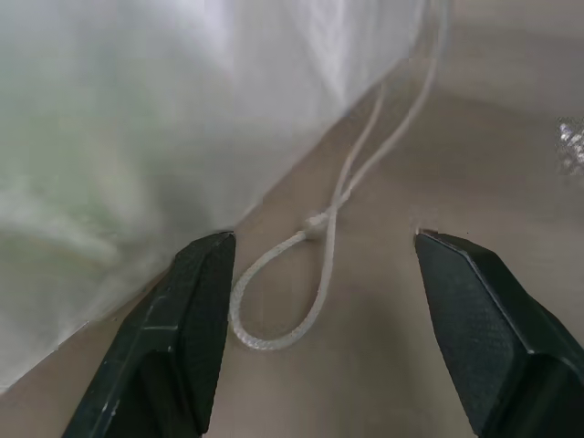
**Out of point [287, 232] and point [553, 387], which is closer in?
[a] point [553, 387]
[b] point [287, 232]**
a

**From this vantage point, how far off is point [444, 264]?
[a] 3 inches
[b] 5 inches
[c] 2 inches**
a

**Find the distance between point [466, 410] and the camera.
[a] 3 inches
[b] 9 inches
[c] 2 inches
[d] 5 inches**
a

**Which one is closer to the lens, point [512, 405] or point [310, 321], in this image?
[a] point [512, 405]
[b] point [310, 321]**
a

